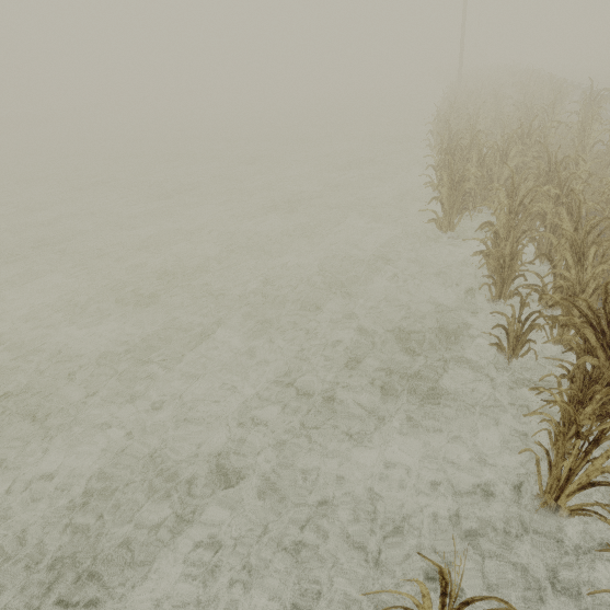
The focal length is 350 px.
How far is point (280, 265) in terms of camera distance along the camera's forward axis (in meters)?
8.04

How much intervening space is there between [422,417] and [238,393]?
2.43 metres

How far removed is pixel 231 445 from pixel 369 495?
1.68 m

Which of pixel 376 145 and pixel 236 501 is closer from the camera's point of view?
pixel 236 501

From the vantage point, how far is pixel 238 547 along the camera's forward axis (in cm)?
325

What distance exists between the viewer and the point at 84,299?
7.60 meters

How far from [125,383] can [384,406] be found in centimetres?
382

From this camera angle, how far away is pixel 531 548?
3041 millimetres

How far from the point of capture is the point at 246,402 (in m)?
4.71

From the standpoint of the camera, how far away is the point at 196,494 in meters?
3.71

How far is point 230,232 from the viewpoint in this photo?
10125mm

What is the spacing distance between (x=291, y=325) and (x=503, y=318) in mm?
3410

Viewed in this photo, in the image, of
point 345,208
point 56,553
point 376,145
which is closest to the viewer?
point 56,553

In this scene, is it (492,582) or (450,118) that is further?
(450,118)

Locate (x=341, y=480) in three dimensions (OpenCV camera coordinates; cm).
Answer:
(38, 185, 370)

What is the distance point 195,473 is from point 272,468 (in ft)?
2.86

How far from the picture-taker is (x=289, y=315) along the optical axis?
632 cm

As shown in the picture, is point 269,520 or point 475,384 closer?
point 269,520

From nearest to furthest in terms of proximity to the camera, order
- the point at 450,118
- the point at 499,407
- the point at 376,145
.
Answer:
the point at 499,407 < the point at 450,118 < the point at 376,145

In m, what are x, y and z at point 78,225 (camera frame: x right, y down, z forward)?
(-7.98, -2.82, 12.17)
